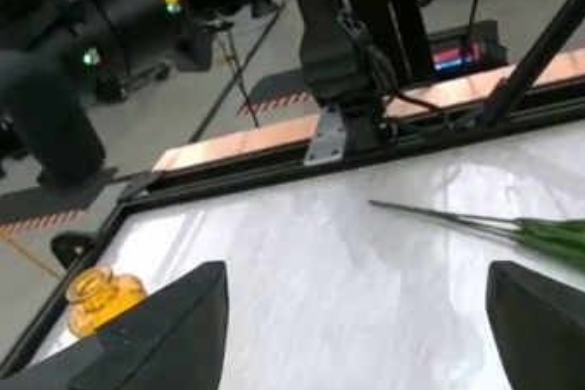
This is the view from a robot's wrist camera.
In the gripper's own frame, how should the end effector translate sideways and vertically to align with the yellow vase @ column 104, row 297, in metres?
You'd move 0.195 m to the left and 0.200 m down.

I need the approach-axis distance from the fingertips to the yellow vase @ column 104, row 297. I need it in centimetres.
That'd be 34.4 cm.

